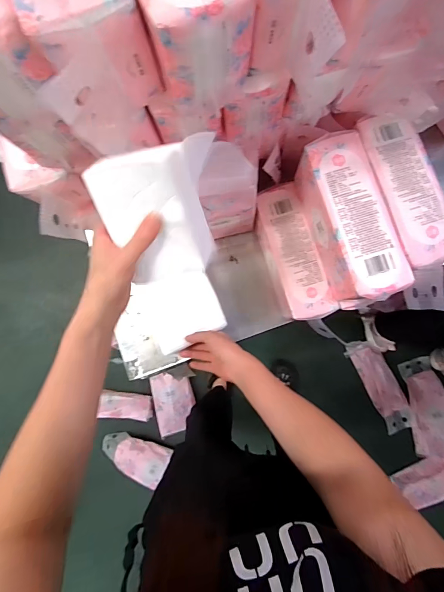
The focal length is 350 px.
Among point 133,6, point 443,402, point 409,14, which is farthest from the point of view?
point 443,402

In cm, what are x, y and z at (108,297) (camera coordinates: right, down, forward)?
(-11.2, -0.2, 35.4)

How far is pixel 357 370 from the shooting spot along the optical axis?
135.4 centimetres

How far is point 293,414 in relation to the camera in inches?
18.52

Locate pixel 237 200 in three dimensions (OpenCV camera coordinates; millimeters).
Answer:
(26, -158, 544)

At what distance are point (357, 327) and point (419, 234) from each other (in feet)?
2.978

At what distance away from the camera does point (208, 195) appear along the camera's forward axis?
53.1 cm

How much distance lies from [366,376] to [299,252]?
91.7 centimetres

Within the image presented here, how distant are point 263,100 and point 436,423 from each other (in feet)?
4.437

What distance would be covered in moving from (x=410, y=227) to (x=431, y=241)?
0.036 metres

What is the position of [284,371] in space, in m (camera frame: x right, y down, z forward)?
(0.235, 0.266, 1.314)

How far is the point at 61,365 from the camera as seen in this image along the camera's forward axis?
37.0cm

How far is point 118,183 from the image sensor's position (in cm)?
32.4

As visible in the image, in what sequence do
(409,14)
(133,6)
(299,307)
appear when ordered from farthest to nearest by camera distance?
1. (299,307)
2. (409,14)
3. (133,6)

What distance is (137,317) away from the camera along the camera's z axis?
28.85 inches

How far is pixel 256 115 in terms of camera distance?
0.417 m

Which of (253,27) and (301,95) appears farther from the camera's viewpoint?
(301,95)

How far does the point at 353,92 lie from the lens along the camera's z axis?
0.438 metres

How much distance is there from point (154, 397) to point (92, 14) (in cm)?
121.5

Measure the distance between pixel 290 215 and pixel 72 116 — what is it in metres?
0.421

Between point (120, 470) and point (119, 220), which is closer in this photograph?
point (119, 220)

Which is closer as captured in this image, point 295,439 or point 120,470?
point 295,439

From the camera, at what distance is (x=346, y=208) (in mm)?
486
